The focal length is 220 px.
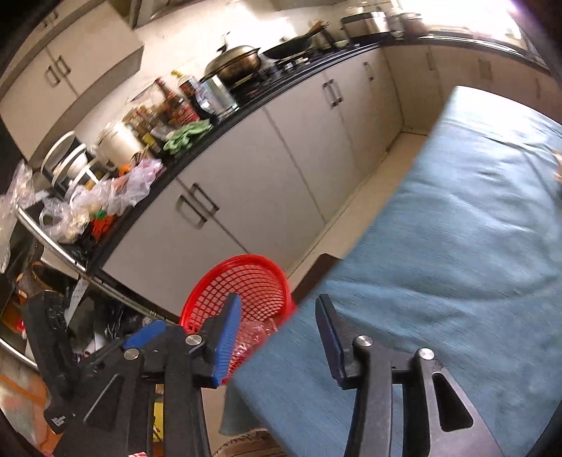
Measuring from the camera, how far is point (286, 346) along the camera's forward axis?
15.8 cm

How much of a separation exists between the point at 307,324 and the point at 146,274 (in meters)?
0.66

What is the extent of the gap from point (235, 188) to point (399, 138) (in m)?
1.36

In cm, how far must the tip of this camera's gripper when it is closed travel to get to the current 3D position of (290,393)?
7.6

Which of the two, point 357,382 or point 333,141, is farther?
point 333,141

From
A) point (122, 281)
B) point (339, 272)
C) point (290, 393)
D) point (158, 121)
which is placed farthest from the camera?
point (158, 121)

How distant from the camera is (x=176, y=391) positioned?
5.2 cm

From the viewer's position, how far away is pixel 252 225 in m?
0.83

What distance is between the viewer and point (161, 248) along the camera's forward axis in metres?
0.63

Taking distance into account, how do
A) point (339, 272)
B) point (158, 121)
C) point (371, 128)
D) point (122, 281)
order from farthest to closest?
point (371, 128) > point (158, 121) > point (122, 281) > point (339, 272)

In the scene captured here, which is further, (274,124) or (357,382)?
(274,124)

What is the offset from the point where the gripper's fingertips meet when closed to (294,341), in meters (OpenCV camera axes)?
(0.013, 0.041, 0.028)

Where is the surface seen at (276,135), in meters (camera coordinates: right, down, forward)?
(-0.001, -0.398, 0.731)

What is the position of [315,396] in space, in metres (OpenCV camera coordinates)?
(0.028, 0.109, 0.123)

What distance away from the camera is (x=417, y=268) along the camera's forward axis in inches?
5.57

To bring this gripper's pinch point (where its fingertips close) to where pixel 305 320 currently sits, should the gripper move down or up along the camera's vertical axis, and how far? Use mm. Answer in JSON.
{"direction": "down", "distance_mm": 25}

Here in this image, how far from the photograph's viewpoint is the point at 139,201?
1.743 feet

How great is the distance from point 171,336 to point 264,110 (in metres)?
0.77

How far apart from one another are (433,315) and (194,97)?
929mm

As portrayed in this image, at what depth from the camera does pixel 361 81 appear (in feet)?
2.85

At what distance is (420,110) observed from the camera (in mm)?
1063

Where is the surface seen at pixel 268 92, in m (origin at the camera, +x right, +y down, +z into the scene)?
(-0.029, -0.538, 0.635)

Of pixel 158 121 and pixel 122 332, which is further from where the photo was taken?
pixel 158 121

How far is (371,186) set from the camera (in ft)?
3.84

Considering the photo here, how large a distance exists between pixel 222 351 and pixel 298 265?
1.03 m

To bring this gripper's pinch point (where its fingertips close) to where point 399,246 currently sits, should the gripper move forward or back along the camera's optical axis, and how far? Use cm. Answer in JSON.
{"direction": "forward", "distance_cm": 3.1}

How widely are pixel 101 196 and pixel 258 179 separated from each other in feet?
1.89
